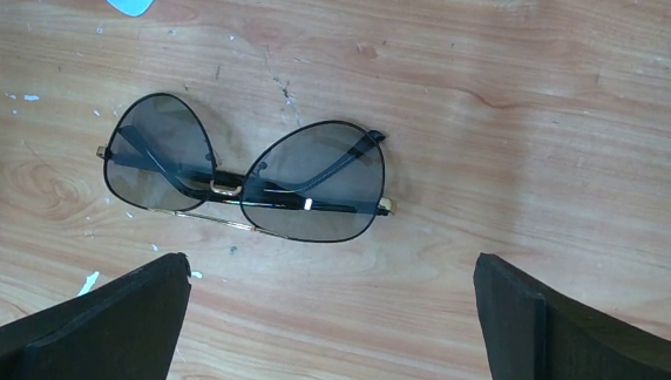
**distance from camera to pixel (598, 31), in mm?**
Approximately 203 mm.

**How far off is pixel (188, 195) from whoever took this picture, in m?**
Approximately 0.250 m.

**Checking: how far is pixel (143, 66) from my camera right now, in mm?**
Approximately 249 mm.

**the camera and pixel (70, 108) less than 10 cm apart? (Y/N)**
N.

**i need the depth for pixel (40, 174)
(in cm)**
Approximately 27.3 cm.

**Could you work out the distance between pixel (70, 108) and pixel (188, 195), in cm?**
Approximately 7.8 cm.

